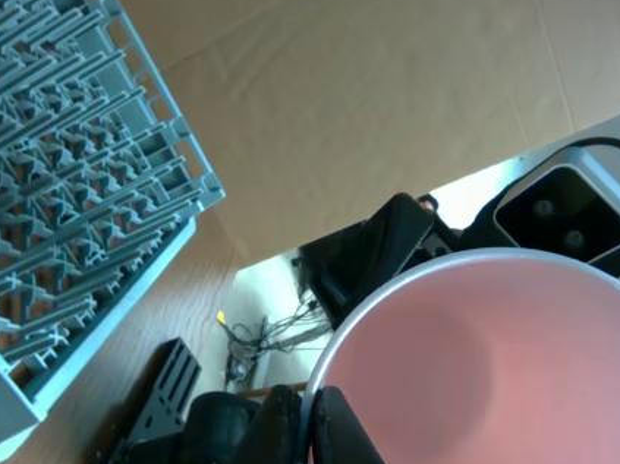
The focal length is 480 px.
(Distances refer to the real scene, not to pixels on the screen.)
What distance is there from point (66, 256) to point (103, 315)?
7.4 centimetres

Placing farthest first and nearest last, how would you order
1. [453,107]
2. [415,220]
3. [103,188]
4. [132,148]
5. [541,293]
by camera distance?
[453,107]
[132,148]
[103,188]
[415,220]
[541,293]

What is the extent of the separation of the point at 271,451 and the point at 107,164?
24.94 inches

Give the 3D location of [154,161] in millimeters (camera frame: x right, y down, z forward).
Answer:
(-238, -108, 727)

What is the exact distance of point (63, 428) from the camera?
17.23 inches

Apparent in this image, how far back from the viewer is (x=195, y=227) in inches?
30.36

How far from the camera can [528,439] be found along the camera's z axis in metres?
0.125

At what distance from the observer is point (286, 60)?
813 mm

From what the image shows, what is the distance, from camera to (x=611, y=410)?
116mm

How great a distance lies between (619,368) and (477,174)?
0.820 m

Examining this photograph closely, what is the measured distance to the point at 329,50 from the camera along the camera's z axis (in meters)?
0.801

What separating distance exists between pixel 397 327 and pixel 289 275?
3.565 m

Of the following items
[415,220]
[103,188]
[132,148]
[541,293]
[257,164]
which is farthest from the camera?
[257,164]

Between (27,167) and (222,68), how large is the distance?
16.56 inches

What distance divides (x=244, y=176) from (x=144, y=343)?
1.312 ft

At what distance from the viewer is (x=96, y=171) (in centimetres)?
59.3

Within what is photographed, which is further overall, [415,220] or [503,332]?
[415,220]

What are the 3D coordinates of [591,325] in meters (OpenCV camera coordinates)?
(0.066, 0.022, 0.112)

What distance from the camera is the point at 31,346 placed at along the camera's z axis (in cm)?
35.4

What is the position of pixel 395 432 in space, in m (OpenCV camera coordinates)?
(0.023, 0.055, 0.129)

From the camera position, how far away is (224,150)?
0.881 m

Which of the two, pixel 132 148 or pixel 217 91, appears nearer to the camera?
pixel 132 148
